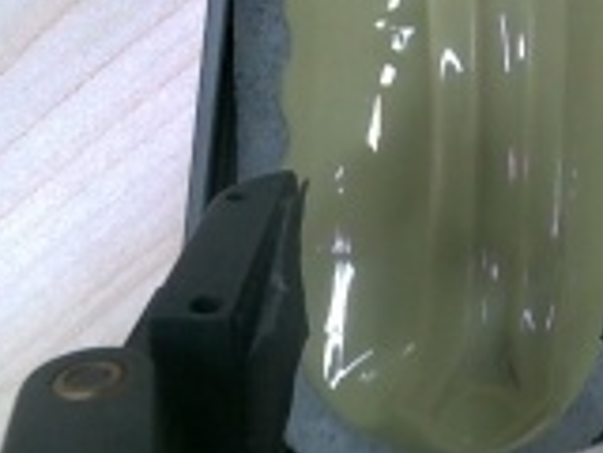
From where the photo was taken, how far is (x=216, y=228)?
0.09 meters

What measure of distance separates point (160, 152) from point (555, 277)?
8.8cm

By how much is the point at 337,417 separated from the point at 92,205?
6.8 cm

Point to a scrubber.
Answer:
(457, 88)

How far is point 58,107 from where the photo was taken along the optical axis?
17.3 centimetres

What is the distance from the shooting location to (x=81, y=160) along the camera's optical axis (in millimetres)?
174

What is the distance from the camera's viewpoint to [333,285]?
0.13 metres

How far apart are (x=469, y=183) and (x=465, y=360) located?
38mm

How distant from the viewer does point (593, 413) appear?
15.5cm

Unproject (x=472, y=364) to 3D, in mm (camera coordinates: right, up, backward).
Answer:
(29, -23, -137)

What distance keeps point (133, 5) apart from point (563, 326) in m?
0.11

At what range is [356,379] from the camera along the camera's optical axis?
0.14 meters

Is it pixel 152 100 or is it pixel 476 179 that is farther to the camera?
pixel 152 100

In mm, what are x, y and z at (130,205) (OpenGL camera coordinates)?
(-35, 5, -176)

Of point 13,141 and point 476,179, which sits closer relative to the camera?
point 476,179

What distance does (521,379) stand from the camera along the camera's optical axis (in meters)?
0.14

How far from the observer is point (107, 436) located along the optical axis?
0.214ft
